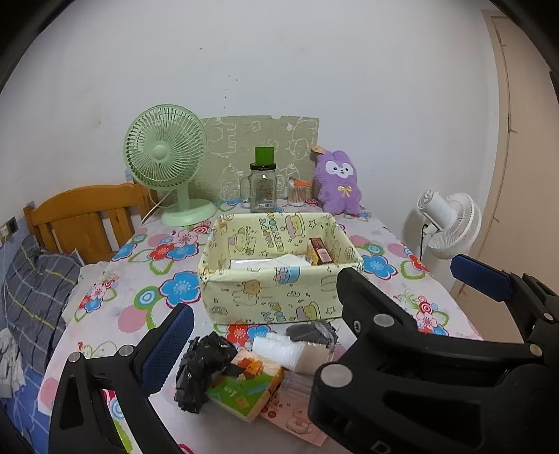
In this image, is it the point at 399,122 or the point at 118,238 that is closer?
the point at 399,122

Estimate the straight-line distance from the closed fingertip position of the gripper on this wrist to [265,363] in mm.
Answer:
112

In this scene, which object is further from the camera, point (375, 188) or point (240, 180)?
point (375, 188)

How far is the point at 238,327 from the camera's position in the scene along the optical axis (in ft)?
0.893

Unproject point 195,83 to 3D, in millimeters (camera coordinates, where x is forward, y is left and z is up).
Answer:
(487, 267, 498)

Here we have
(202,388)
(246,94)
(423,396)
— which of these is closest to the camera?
(423,396)

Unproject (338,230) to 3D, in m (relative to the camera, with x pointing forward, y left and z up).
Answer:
(0.314, -0.084, 0.021)

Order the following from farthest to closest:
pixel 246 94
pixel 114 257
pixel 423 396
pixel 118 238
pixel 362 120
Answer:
pixel 118 238 → pixel 362 120 → pixel 246 94 → pixel 114 257 → pixel 423 396

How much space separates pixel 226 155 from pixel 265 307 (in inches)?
21.42

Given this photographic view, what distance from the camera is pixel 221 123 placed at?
573 millimetres

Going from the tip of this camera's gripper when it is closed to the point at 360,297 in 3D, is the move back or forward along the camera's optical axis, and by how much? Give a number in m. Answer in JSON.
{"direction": "back", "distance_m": 0.045}

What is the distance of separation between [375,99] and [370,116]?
7.1cm

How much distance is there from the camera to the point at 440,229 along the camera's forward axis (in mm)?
661

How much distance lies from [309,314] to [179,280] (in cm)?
23.1

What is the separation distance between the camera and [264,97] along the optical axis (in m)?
0.548

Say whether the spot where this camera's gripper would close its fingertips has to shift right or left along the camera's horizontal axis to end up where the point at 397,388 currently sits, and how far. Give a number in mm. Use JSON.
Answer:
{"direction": "right", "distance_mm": 30}

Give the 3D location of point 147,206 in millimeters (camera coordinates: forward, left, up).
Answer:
(624, 456, 129)

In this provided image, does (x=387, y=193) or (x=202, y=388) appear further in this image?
(x=387, y=193)

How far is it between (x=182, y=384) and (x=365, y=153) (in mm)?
791

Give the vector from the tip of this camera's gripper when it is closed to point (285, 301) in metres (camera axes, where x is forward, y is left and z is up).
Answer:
(0.120, -0.004, -0.033)

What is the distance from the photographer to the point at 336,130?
62.2 cm

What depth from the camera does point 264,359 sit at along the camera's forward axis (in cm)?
20.4

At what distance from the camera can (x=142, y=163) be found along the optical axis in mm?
395

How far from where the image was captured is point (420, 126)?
2.039 feet

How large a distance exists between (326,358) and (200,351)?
0.427 ft

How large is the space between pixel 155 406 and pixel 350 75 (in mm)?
900

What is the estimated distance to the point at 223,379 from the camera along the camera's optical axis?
0.181m
